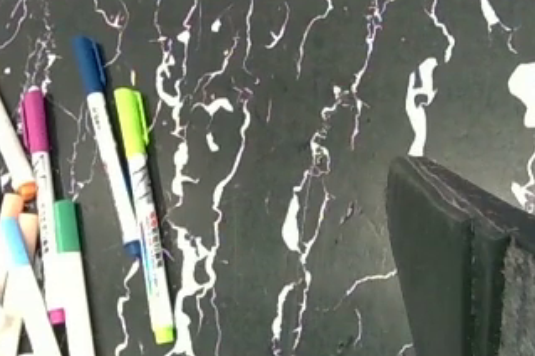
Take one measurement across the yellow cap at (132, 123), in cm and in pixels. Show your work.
Actual span ≈ 4.0 cm
Opposite edges: (126, 88), (138, 154)
Span in the image = √((138 − 126)² + (154 − 88)²) = 67 px
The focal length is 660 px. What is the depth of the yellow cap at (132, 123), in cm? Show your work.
Depth = focal length × actual span / span in the image = 660 × 4.0 / 67 = 39.4 cm
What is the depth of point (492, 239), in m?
0.09
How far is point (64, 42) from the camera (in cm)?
42.5
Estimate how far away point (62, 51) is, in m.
0.42
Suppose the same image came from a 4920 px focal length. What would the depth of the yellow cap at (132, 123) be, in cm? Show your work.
Depth = focal length × actual span / span in the image = 4920 × 4.0 / 67 = 293.7 cm
